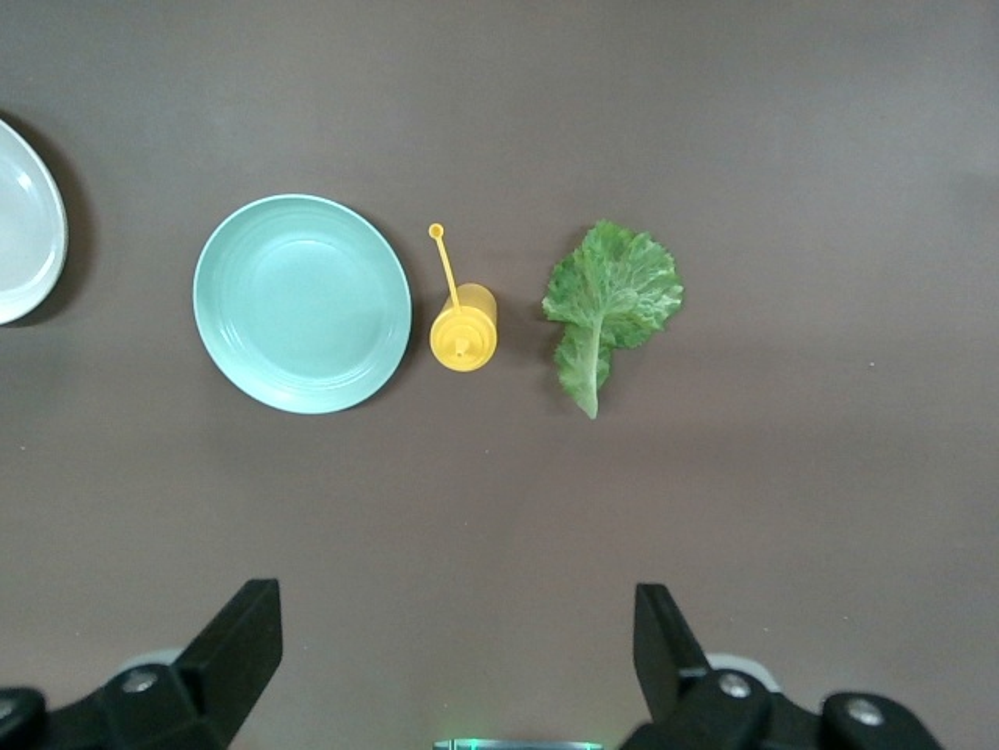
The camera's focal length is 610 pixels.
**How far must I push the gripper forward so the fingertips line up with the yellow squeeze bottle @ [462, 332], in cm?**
26.6 centimetres from the fingertips.

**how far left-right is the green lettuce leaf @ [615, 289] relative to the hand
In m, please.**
0.116 metres right, roughly.

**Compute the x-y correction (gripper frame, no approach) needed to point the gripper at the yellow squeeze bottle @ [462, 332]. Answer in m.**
Go 0.015 metres left and 0.061 metres up.

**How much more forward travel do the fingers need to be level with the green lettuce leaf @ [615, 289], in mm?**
I'd say 393 millimetres.

